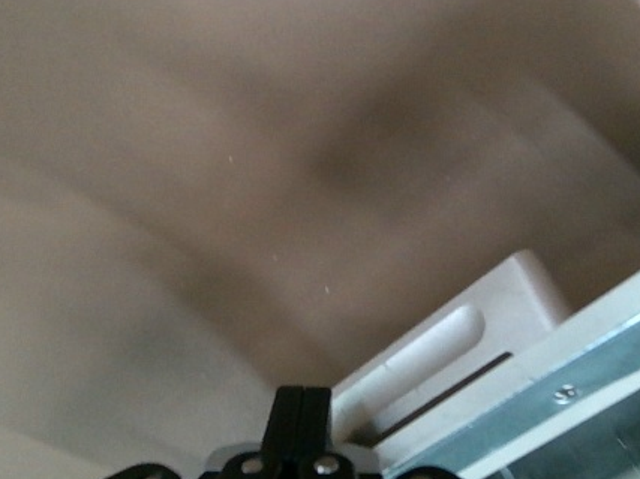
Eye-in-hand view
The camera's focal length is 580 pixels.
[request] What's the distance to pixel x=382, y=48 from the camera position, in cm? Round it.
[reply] around 17 cm
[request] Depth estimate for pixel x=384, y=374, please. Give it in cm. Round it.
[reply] around 17 cm
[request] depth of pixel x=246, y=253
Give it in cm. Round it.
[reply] around 22 cm
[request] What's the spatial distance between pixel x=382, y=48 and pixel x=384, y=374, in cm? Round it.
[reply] around 10 cm
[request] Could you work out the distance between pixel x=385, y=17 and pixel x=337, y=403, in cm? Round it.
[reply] around 12 cm
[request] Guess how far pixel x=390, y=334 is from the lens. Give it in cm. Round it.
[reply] around 25 cm
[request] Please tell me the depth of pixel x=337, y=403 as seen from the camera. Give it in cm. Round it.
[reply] around 17 cm
